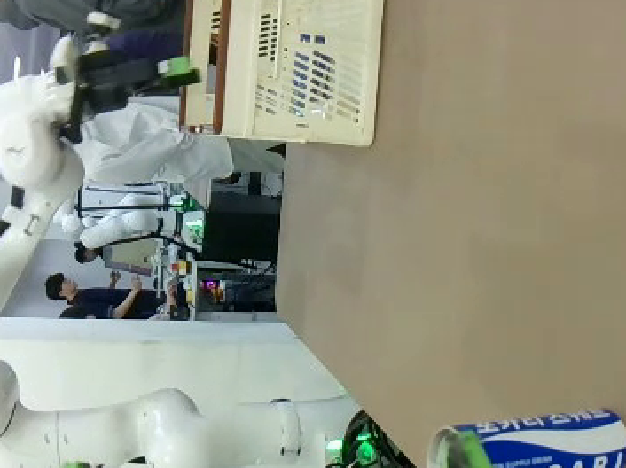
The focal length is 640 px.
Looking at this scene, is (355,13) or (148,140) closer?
(355,13)

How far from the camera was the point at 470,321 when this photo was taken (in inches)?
22.91

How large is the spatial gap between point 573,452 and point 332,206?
0.623 m

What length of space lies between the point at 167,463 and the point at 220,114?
56.4 centimetres

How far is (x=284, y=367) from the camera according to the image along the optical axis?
6.855 ft

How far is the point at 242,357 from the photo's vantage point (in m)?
2.042

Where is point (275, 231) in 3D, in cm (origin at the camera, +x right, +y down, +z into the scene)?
(-19.8, -1.5, 339.7)

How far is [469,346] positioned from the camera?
1.915 ft

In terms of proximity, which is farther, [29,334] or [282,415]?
[29,334]

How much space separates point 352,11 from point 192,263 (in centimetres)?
244.7

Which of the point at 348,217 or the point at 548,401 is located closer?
the point at 548,401

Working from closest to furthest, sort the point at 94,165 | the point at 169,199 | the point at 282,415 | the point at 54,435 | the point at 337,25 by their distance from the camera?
the point at 337,25 < the point at 54,435 < the point at 282,415 < the point at 94,165 < the point at 169,199

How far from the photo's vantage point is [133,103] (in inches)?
76.52

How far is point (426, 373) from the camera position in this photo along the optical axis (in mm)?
654

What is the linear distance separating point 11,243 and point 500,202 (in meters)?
0.731

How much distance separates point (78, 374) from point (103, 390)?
3.79 inches

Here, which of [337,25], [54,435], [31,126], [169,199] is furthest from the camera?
[169,199]

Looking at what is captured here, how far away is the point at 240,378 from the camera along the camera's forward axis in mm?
2049

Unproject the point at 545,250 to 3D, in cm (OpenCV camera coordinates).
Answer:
(18.5, 1.1, 48.5)

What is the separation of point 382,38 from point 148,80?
0.356 m

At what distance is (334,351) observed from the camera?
917 millimetres

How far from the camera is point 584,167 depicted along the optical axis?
1.455 feet

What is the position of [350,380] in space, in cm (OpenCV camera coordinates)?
(5.2, 19.8, 84.7)
